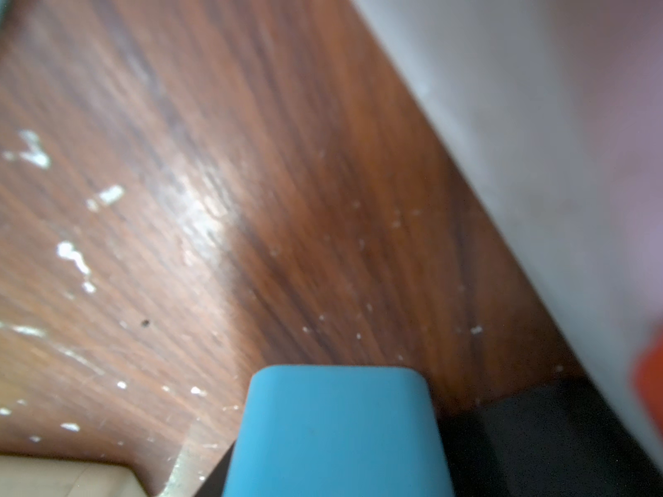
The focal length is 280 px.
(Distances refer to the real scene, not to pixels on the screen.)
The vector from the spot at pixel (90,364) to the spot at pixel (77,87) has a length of 6.7 cm.
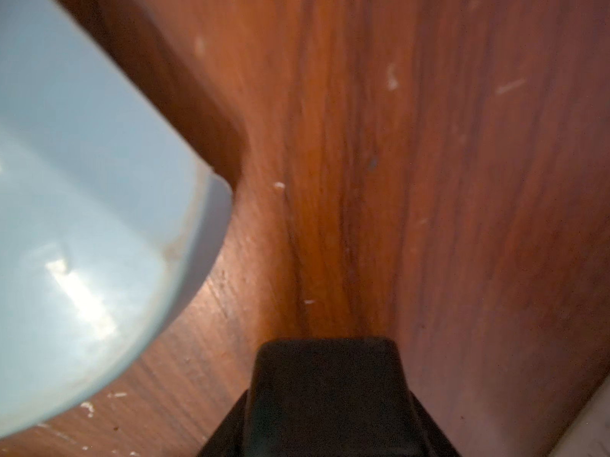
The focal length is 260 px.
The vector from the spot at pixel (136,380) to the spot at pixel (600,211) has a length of 15.4 cm.
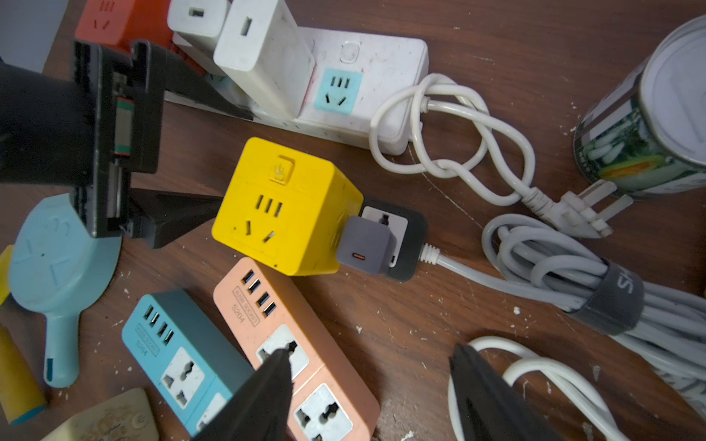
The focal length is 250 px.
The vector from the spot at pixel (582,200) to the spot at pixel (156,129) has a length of 28.0 cm.
